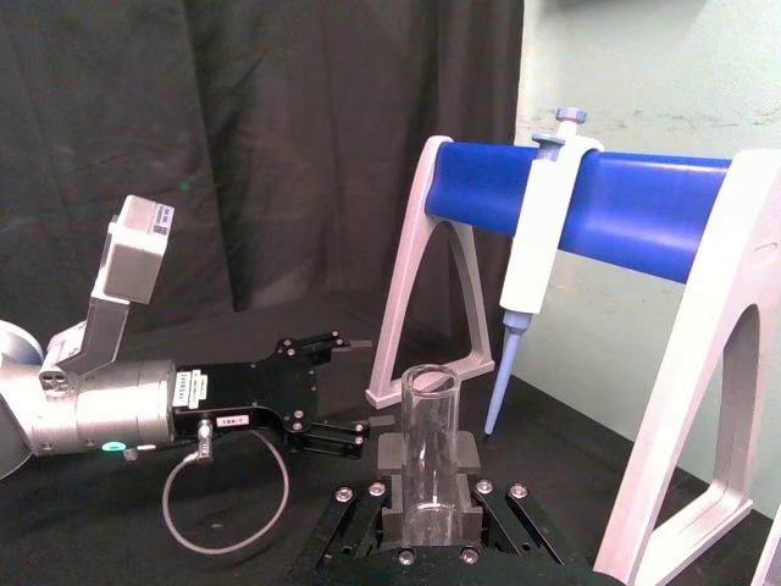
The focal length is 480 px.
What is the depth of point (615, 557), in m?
0.290
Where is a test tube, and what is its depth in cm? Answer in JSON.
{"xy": [430, 385], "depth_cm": 14.0}
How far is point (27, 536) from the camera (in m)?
0.363
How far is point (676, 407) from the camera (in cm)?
26.0
